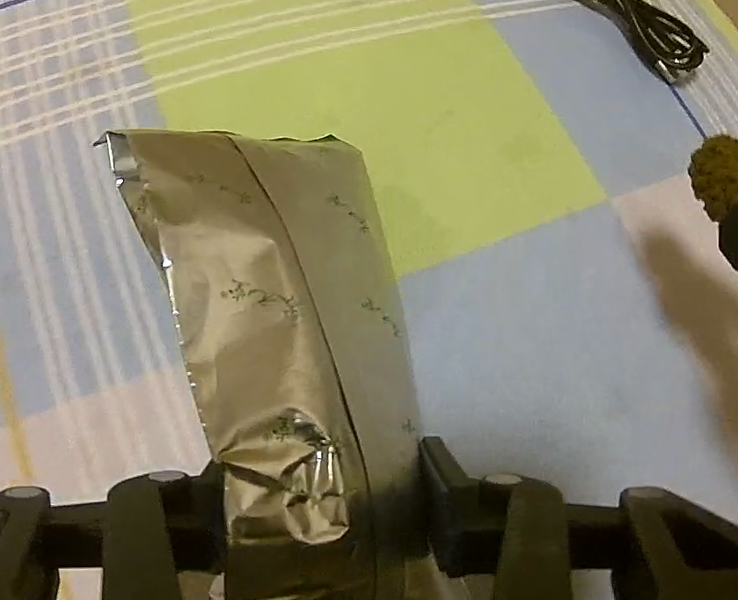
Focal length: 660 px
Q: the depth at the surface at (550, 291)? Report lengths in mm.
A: about 224 mm
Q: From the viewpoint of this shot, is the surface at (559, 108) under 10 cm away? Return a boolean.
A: false
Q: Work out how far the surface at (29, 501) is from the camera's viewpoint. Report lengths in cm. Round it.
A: about 9 cm
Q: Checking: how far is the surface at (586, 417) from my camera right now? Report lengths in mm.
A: about 209 mm
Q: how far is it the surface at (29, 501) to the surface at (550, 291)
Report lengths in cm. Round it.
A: about 18 cm
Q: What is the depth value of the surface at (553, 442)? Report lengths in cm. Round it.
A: about 20 cm
